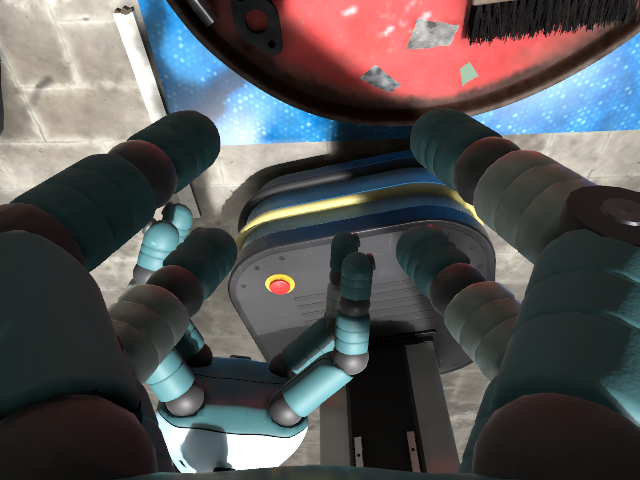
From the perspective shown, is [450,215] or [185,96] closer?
[450,215]

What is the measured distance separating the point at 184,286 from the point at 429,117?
0.08 m

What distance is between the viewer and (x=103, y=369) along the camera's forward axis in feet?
0.17

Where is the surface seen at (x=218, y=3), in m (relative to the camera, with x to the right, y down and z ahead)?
(-0.092, -0.215, 0.404)

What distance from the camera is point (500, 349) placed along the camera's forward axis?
0.10 meters

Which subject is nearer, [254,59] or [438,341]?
[254,59]

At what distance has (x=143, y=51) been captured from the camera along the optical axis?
0.69 metres

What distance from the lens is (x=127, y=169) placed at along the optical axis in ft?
0.29

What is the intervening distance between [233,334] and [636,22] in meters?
1.08

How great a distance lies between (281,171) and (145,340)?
30.51 inches

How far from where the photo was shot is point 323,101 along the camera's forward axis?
468 mm

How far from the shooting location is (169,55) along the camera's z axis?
2.313 ft

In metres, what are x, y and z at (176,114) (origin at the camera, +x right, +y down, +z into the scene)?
(-0.035, -0.031, 0.108)

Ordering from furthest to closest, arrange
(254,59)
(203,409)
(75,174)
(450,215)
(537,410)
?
(450,215)
(254,59)
(203,409)
(75,174)
(537,410)

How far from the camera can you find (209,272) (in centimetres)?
12.4

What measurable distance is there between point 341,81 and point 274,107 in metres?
0.33

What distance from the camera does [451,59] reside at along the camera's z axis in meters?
0.44

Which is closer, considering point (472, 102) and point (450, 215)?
point (472, 102)

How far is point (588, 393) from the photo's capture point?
0.152ft

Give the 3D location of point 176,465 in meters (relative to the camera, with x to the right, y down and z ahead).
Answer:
(-0.079, 0.124, 0.245)

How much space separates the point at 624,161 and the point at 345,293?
0.87 metres

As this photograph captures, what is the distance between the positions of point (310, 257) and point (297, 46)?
12.81 inches

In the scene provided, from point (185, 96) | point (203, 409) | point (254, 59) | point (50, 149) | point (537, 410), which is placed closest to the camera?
point (537, 410)
